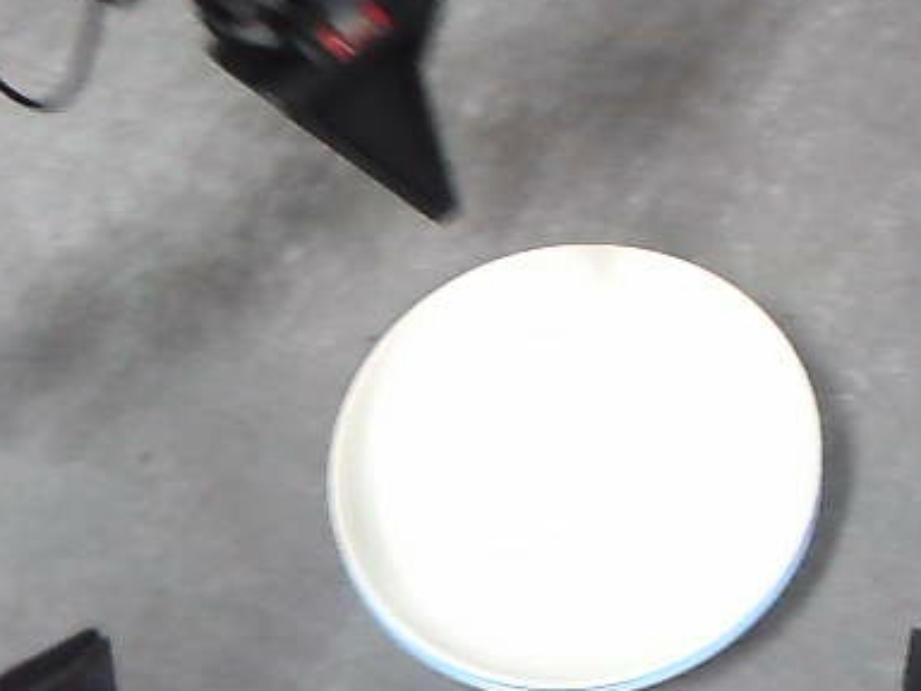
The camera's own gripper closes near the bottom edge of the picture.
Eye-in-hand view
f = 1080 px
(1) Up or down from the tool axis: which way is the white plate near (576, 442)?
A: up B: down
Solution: B
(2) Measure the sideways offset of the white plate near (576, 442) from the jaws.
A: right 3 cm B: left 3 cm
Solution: A
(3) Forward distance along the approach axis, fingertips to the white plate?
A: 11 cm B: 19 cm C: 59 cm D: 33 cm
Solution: D
